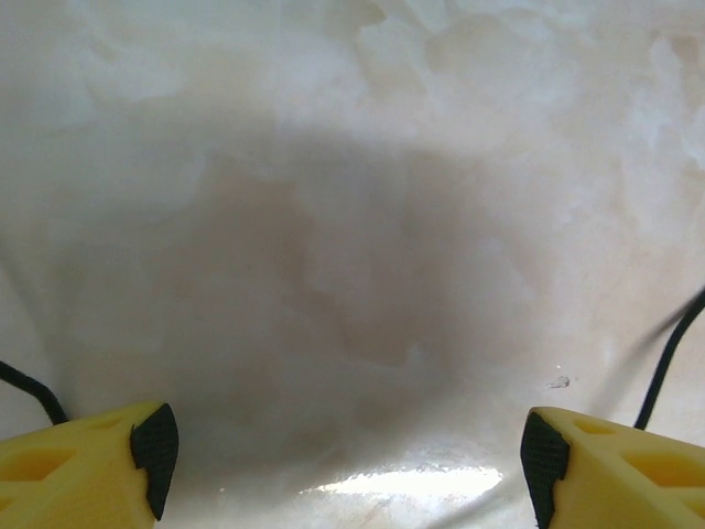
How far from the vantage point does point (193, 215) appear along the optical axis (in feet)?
0.31

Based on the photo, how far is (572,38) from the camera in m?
0.12

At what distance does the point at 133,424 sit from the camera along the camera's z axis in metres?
0.08

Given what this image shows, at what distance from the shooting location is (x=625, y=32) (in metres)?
0.12

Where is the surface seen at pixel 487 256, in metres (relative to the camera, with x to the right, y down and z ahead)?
(0.037, -0.003, 0.112)

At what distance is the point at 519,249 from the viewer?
114mm

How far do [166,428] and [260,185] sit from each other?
56 millimetres

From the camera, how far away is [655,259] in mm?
124

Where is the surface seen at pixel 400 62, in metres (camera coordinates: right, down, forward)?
(0.013, -0.050, 0.104)

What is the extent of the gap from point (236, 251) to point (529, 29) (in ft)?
0.31

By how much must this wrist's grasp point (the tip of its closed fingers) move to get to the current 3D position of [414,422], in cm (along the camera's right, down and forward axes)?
(1.7, 0.5, 1.6)

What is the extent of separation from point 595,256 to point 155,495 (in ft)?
0.40

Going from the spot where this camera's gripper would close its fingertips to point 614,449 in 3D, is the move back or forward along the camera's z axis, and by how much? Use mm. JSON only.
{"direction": "back", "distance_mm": 22}

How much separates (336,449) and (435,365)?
0.03 meters

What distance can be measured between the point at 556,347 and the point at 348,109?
8.4cm

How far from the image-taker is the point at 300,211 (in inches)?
3.96

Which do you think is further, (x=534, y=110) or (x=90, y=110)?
(x=534, y=110)

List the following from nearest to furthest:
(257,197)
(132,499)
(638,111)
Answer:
(132,499)
(257,197)
(638,111)

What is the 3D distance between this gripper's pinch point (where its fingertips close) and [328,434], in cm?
1.3

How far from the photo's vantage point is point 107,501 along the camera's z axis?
0.229 feet

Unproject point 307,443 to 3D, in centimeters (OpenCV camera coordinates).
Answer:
(-0.9, 4.2, 10.3)

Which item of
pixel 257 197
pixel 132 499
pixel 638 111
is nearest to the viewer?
pixel 132 499

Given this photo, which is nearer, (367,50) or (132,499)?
(132,499)

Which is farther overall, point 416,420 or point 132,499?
point 416,420

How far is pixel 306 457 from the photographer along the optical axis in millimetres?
104

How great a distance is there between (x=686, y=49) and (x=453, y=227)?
0.291ft

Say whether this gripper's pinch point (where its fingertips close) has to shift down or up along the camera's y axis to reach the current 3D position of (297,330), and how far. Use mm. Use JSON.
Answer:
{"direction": "up", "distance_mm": 20}
